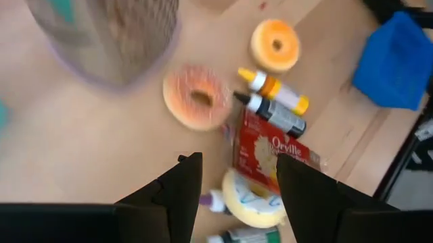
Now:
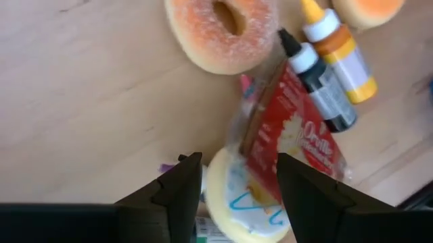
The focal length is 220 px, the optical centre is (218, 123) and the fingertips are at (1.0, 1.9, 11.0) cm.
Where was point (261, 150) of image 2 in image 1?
[245, 162]
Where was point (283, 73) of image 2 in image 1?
[245, 115]
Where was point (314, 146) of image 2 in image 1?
[285, 151]
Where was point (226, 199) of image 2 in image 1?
[238, 199]
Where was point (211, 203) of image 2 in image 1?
[229, 205]
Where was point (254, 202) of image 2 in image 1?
[255, 196]
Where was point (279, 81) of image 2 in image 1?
[243, 121]
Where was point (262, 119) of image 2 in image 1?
[239, 145]
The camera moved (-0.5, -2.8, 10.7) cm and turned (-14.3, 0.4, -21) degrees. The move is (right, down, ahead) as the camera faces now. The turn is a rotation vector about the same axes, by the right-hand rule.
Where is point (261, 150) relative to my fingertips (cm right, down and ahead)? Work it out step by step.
Match in image 1: (245, 162)
Lens distortion: small
Without the rotation = (245, 162) rotated by (14.3, -0.4, 21) degrees = (237, 115)
Disparity in y = 115 − 150 = -35 px
Pixels from centre = 115 − 123 = -8 px
Depth = (focal length × move down − pixels from centre × move ahead) / disparity = (220 × (-2.8) − (-8) × 10.7) / (-35) = (-616 − (-85.6)) / (-35) = -530.4 / (-35) = 15.2 cm
Right of the camera = (x − centre x) × depth / focal length = (261 − 218) × 15.2 / 220 = 3.0 cm
Down from the camera = (y − centre y) × depth / focal length = (150 − 123) × 15.2 / 220 = 1.9 cm
Offset = (right, down, depth) − fingertips = (3.0, 1.9, 15.2) − (1.0, 1.9, 11.0) = (2.0, 0.0, 4.2) cm
Would the fingertips close on that exact spot? no
